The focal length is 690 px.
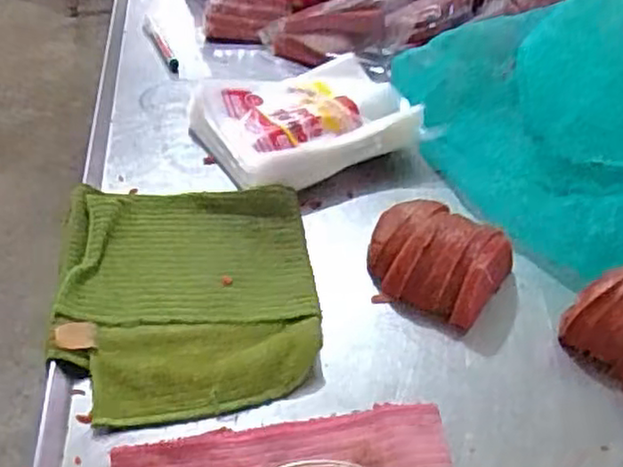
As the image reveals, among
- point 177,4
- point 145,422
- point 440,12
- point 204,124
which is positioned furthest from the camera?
point 177,4

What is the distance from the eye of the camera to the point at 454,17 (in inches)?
31.87

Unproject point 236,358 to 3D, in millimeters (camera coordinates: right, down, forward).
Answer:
(-54, 90, 491)

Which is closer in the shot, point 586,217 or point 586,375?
point 586,375

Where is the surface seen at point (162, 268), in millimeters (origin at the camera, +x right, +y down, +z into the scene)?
(-122, 28, 557)

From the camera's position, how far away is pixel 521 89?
2.351 ft

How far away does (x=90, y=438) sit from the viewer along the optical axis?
0.437m

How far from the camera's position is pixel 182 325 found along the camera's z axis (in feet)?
1.684

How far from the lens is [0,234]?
174.3 cm

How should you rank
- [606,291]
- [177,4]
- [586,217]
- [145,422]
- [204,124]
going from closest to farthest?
[145,422] → [606,291] → [586,217] → [204,124] → [177,4]

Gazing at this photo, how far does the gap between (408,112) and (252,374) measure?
325mm

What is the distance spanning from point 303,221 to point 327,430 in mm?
216

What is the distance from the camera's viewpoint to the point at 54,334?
47.5 cm

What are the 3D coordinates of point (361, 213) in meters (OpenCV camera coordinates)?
(0.044, -0.018, 0.650)

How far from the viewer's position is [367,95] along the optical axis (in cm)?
74.2

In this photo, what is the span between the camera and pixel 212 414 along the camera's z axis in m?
0.459

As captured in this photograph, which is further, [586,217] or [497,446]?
[586,217]

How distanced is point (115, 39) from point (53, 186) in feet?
3.511

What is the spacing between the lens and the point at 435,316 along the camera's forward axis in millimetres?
551

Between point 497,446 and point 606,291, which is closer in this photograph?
point 497,446

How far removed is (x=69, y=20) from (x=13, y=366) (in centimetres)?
171.1

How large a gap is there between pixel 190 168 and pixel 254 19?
0.956 ft

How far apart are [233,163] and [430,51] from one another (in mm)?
281
